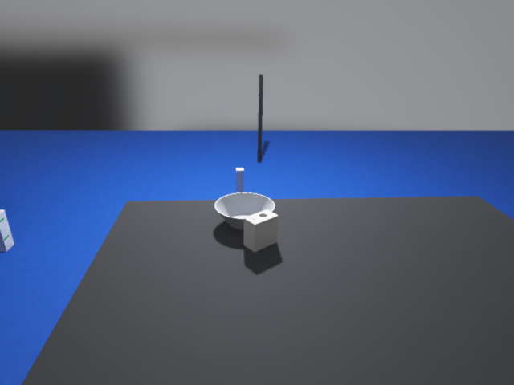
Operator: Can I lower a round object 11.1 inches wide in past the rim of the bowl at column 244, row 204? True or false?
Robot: false
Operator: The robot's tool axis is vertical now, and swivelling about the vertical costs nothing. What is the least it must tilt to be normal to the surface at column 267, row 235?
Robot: 90 degrees
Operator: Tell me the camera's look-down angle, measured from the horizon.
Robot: 24 degrees
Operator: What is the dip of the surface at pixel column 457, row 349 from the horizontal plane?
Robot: 0 degrees
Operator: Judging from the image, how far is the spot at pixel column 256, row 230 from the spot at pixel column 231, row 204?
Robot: 8.3 inches
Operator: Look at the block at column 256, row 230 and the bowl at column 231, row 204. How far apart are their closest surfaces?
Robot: 0.4 inches
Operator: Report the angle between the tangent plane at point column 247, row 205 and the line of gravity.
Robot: 37 degrees
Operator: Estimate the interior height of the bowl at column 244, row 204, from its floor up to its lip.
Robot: 1.9 inches
